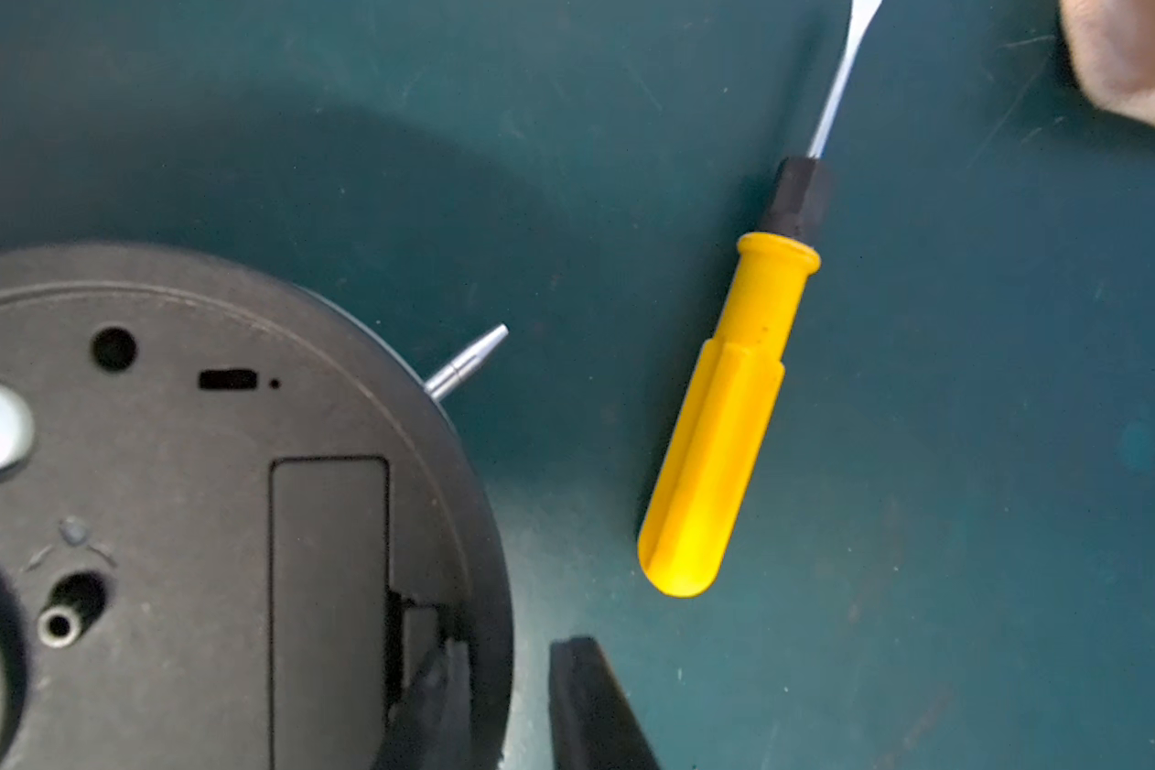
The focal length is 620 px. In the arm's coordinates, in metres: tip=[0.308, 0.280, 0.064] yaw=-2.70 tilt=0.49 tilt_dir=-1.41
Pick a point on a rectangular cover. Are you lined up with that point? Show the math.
Rectangular cover: pixel (328, 654)
Going straight down, the gripper lands at: (498, 680)
Offset right in the picture ≈ -0.026 m
Offset up in the picture ≈ 0.006 m
Picture right, in the arm's axes = (cos(yaw), sin(yaw)) = (cos(-2.70), sin(-2.70)) = (-0.904, -0.427)
Picture up, in the arm's axes = (-sin(yaw), cos(yaw)) = (0.427, -0.904)
Move = offset right · picture right + offset up · picture up = -0.026 · (-0.904, -0.427) + 0.006 · (0.427, -0.904) = (0.026, 0.006) m
Goal = tip + move = (0.308, 0.280) + (0.026, 0.006) = (0.334, 0.286) m
Length of the move = √(0.026² + 0.006²) = 0.027 m
Lined up (within 0.02 m)? 0.027 ≥ 0.02, so no
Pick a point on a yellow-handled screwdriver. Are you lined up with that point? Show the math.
Yellow-handled screwdriver: pixel (727, 435)
Going straight down, the gripper lands at: (498, 680)
Offset right in the picture ≈ 0.059 m
Offset up in the picture ≈ 0.031 m
Picture right, in the arm's axes = (cos(yaw), sin(yaw)) = (cos(-2.70), sin(-2.70)) = (-0.904, -0.427)
Picture up, in the arm's axes = (-sin(yaw), cos(yaw)) = (0.427, -0.904)
Move = offset right · picture right + offset up · picture up = 0.059 · (-0.904, -0.427) + 0.031 · (0.427, -0.904) = (-0.040, -0.053) m
Goal = tip + move = (0.308, 0.280) + (-0.040, -0.053) = (0.268, 0.227) m
Length of the move = √((-0.040)² + (-0.053)²) = 0.066 m
Lined up (within 0.02 m)? 0.066 ≥ 0.02, so no
